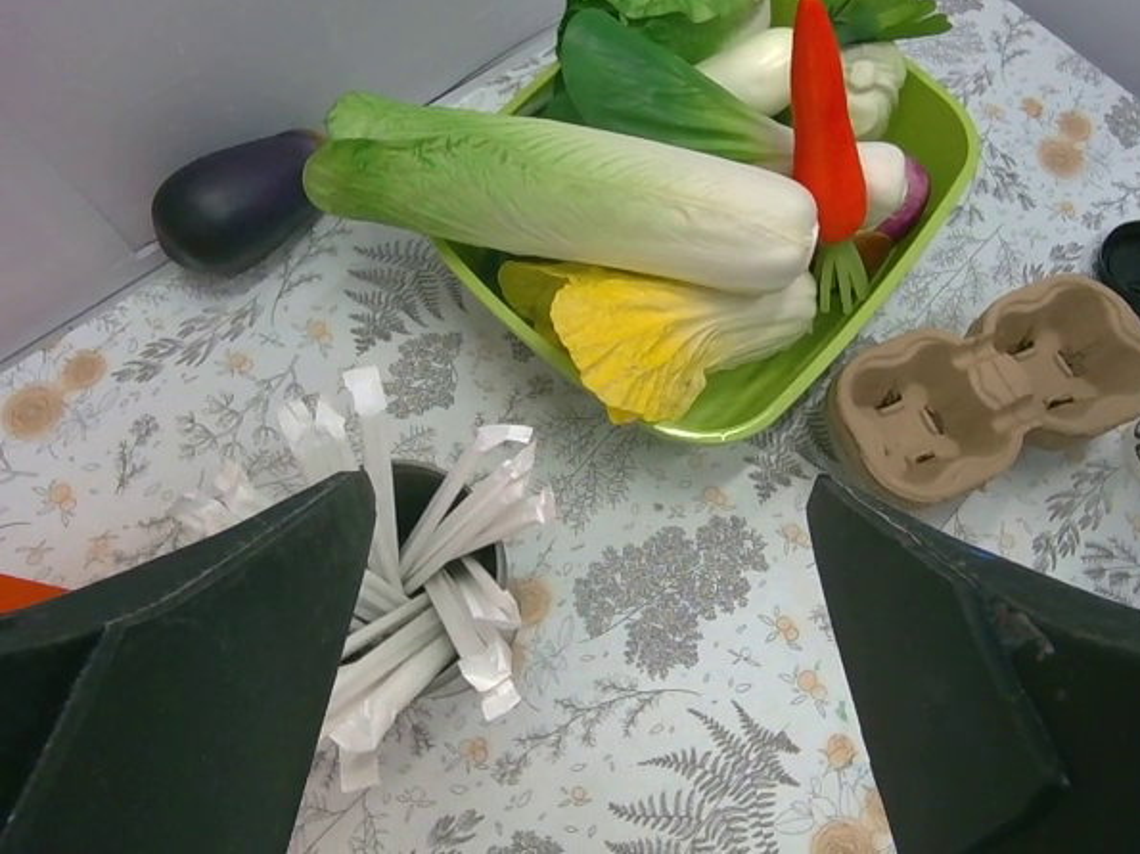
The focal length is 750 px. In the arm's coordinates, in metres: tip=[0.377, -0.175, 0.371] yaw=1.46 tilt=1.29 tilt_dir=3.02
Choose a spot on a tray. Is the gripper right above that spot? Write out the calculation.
Tray: pixel (780, 383)
Spot straight below the gripper: (559, 653)
Offset right in the picture ≈ 0.139 m
Offset up in the picture ≈ 0.165 m
Picture right, in the arm's axes = (cos(yaw), sin(yaw)) = (cos(1.46), sin(1.46)) = (0.111, 0.994)
Picture up, in the arm's axes = (-sin(yaw), cos(yaw)) = (-0.994, 0.111)
Move = offset right × picture right + offset up × picture up = 0.139 × (0.111, 0.994) + 0.165 × (-0.994, 0.111) = (-0.149, 0.156) m
Target = tip + move = (0.377, -0.175) + (-0.149, 0.156) = (0.228, -0.019) m
Length of the move = √((-0.149)² + 0.156²) = 0.216 m
Lined up (within 0.02 m)? 0.216 ≥ 0.02, so no
